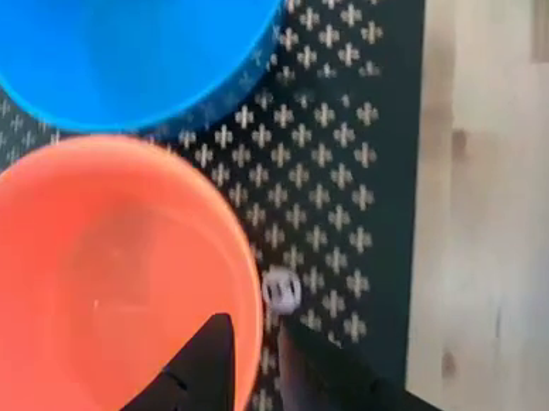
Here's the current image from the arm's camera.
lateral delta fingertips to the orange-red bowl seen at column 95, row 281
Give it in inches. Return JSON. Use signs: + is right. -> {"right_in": -2.5}
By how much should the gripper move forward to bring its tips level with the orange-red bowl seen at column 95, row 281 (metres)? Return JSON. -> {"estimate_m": 0.085}
